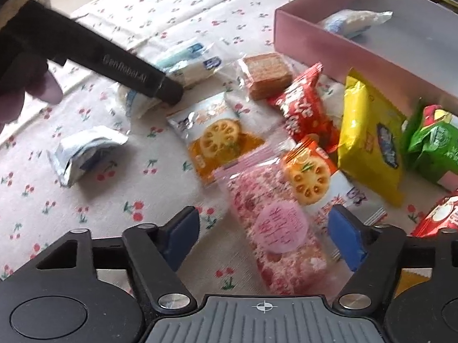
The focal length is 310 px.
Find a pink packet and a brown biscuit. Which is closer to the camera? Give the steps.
Pink packet: at (282, 224), depth ≈ 15.3 cm
Brown biscuit: at (267, 72), depth ≈ 24.7 cm
Depths: 15.3 < 24.7
Closer to the camera: pink packet
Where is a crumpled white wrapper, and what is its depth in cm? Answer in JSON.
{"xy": [83, 149], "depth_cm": 19.1}
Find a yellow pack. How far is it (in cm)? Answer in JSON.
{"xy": [368, 132], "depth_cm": 18.8}
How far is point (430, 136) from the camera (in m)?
0.188
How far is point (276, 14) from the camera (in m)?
0.273
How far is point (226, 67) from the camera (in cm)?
28.2
